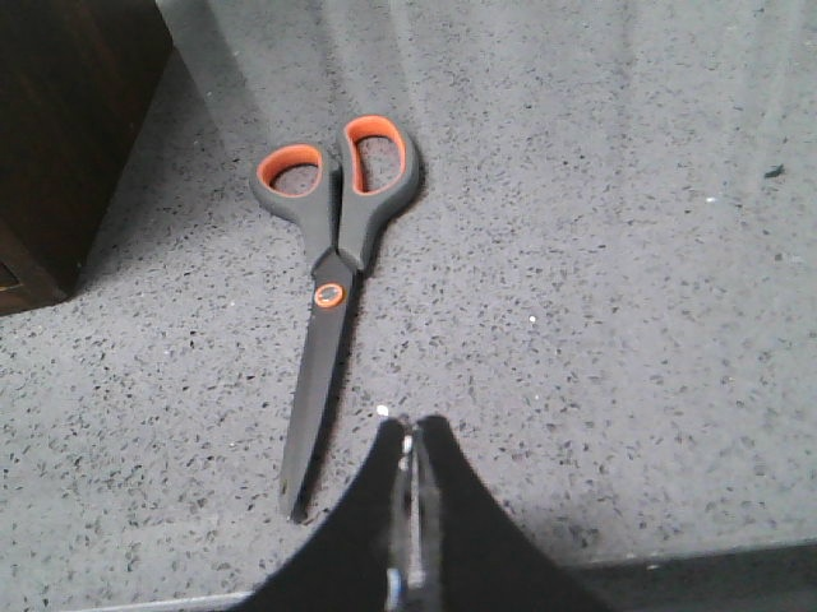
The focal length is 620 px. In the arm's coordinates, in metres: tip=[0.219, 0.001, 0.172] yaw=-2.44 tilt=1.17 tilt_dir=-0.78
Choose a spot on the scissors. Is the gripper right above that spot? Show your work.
Scissors: pixel (341, 217)
Spot straight below the gripper: (470, 589)
Error right in the picture ≈ -0.039 m
Error up in the picture ≈ 0.148 m
Picture right, in the arm's axes = (cos(yaw), sin(yaw)) = (cos(-2.44), sin(-2.44)) = (-0.764, -0.645)
Picture up, in the arm's axes = (-sin(yaw), cos(yaw)) = (0.645, -0.764)
Move = error right × picture right + error up × picture up = -0.039 × (-0.764, -0.645) + 0.148 × (0.645, -0.764) = (0.125, -0.088) m
New position = tip + move = (0.219, 0.001) + (0.125, -0.088) = (0.344, -0.087) m
Distance to move = √(0.125² + (-0.088)²) = 0.153 m
Lined up (within 0.02 m)? 0.153 ≥ 0.02, so no
